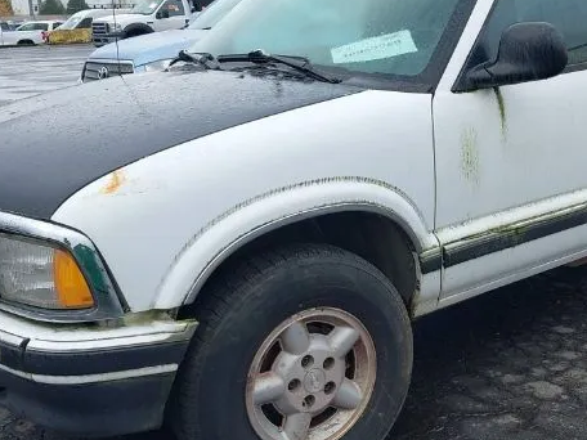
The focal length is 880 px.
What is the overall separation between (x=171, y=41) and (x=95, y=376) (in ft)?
22.6

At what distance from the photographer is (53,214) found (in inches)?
96.4

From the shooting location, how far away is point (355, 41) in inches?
133

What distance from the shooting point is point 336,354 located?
2.85 m

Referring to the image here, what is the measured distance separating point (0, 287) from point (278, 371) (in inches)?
33.7

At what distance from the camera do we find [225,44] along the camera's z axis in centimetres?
394

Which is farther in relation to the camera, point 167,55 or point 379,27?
point 167,55

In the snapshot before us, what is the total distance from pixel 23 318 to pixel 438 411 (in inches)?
64.3

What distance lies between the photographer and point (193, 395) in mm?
2596

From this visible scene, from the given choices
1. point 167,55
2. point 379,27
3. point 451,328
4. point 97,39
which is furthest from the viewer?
point 97,39

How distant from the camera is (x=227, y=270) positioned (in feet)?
8.85

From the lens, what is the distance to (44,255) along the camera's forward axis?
2.48 metres

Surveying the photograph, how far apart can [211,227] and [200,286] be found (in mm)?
171

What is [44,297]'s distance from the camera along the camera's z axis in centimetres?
252

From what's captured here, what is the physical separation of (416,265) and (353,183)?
18.0 inches

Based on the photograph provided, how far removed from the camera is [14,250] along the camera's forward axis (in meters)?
2.56

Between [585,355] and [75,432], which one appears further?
[585,355]

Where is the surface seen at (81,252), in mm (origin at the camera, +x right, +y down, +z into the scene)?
(-562, 87, 2405)

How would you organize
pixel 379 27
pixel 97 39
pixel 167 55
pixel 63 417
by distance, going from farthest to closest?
pixel 97 39 > pixel 167 55 > pixel 379 27 > pixel 63 417

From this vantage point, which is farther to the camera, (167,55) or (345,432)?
(167,55)

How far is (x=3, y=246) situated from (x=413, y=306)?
1.41 m

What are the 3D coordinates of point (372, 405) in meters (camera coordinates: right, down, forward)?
(0.27, 0.63, 2.98)

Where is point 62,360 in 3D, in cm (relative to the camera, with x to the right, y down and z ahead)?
(-62, 38, 244)
